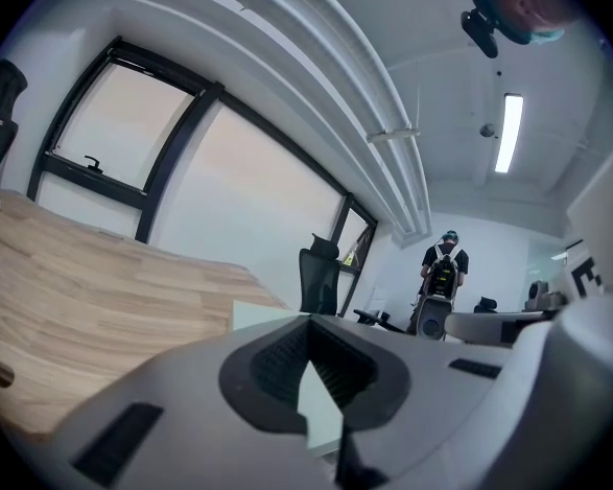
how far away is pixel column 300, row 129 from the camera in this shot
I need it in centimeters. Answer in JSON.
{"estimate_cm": 97.9}

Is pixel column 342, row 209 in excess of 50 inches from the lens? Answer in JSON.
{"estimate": true}

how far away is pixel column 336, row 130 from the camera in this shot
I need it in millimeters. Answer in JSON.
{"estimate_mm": 1083}

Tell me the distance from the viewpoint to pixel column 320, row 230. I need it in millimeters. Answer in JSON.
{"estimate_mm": 1660}

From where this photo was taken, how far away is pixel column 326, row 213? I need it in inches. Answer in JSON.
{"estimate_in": 65.4}

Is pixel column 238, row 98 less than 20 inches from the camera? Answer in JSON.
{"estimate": false}

